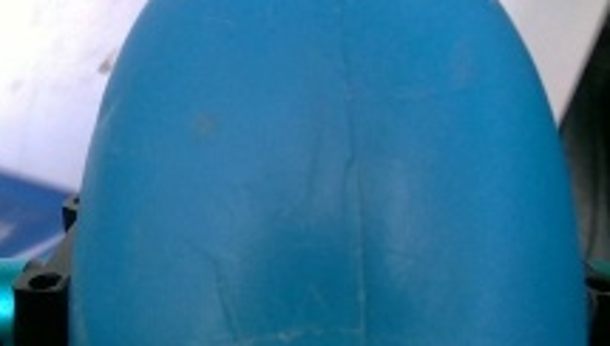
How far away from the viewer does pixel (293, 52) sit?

That's 0.075 m.

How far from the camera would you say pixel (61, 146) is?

Looks like 0.373 m.

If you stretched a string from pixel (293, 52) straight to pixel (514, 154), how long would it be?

My estimate is 0.029 m.

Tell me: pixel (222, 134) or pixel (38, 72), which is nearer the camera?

Pixel (222, 134) sits closer.

